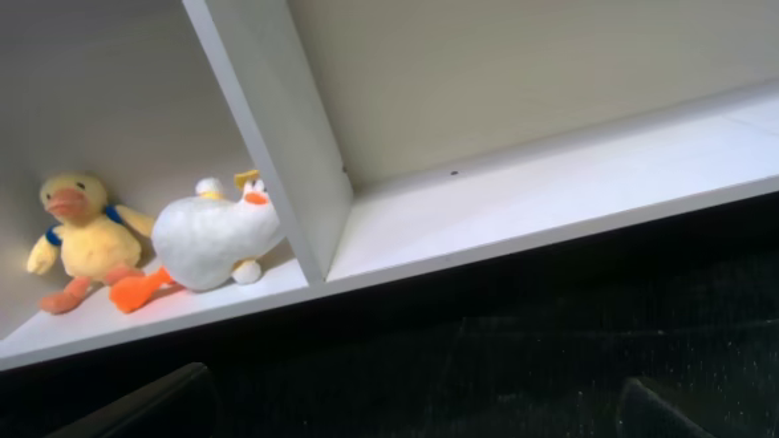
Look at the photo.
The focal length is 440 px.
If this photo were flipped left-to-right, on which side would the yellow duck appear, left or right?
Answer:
Right
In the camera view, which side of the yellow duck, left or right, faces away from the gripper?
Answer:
Left
